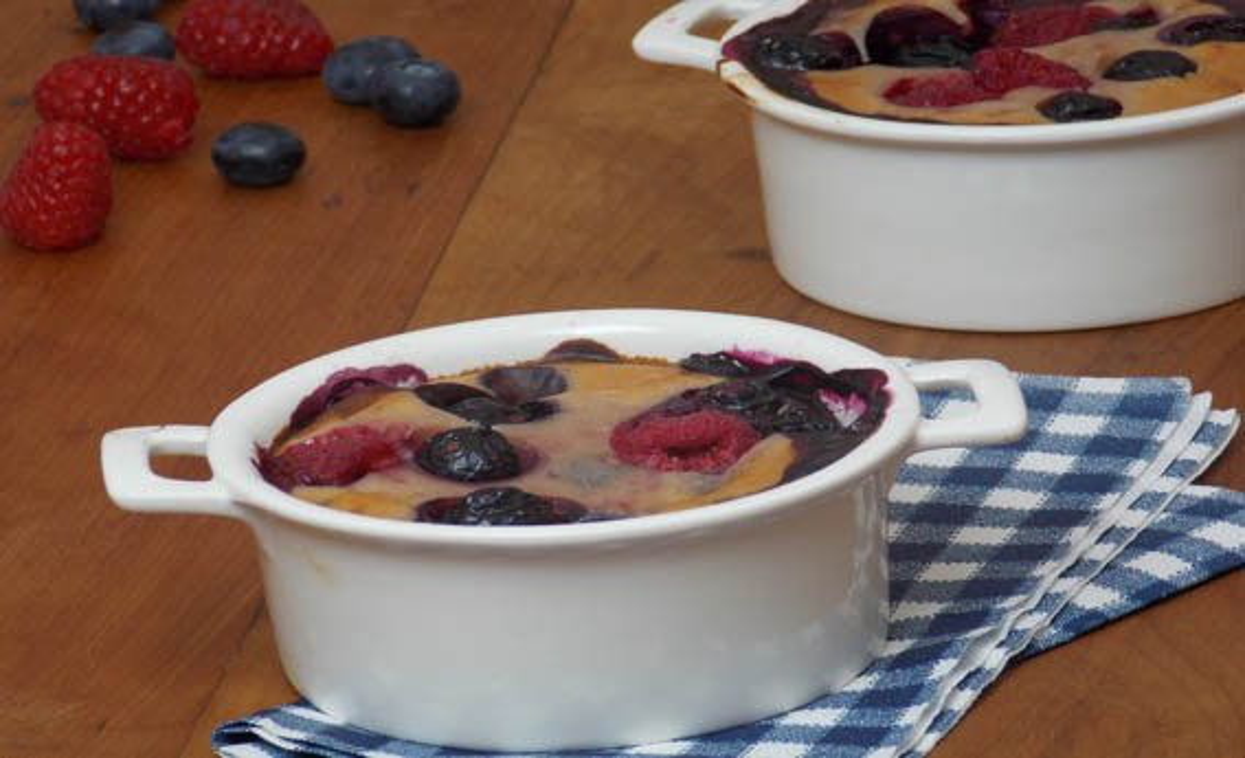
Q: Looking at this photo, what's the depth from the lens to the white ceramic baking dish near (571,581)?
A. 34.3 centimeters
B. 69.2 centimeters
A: B
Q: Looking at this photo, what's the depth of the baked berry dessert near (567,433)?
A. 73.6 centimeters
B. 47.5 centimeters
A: A
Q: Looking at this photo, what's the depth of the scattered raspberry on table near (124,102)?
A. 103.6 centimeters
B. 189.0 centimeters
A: A
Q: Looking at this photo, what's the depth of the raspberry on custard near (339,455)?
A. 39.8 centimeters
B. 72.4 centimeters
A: B
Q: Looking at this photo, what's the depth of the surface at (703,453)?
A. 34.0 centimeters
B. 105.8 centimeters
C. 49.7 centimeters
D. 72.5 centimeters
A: D
